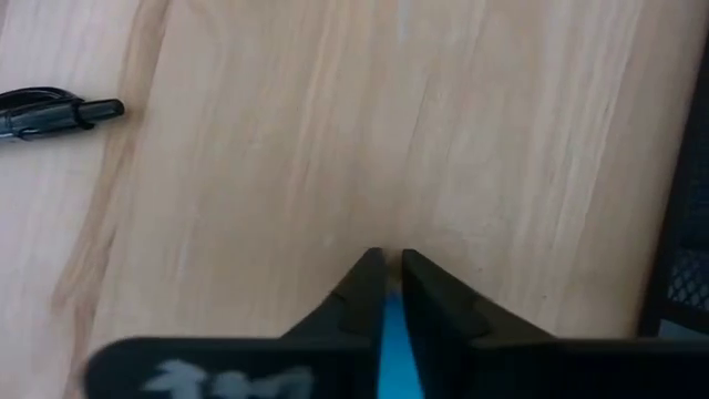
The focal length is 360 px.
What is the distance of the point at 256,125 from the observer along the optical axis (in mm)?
103

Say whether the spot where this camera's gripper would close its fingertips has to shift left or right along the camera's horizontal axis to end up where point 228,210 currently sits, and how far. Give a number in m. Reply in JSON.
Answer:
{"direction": "left", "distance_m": 0.047}

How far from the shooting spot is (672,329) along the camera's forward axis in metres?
0.10

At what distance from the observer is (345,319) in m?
0.06

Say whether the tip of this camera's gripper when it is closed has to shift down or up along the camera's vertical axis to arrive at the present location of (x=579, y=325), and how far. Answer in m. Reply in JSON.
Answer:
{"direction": "down", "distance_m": 0.019}

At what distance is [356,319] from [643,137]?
103 millimetres

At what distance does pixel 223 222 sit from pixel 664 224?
0.430ft

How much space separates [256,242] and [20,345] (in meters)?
0.08

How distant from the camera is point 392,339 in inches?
4.11

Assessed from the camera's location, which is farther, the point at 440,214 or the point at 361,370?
the point at 440,214

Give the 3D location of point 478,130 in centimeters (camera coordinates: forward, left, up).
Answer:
(10.4, -3.6, 2.1)

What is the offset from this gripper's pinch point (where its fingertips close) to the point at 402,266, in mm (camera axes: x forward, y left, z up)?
(-8, -3, 0)

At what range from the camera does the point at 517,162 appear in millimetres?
105

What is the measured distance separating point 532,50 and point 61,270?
152 mm

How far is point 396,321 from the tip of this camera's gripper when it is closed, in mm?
18

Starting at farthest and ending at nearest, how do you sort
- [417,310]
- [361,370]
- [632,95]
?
[632,95] → [417,310] → [361,370]

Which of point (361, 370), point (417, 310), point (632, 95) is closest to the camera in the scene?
point (361, 370)

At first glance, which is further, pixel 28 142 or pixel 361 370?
pixel 28 142

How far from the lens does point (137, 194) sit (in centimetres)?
10.3

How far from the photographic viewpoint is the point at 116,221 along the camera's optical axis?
10.3 centimetres

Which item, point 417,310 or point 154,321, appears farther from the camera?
point 154,321

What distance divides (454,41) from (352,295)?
7.7 cm

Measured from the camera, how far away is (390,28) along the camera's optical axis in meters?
0.10

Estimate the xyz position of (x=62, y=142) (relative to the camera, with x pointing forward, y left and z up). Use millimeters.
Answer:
(102, 84, 17)

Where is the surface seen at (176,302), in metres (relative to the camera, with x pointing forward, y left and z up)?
(0.105, 0.053, -0.030)

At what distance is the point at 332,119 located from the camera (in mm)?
103

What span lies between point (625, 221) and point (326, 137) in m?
0.09
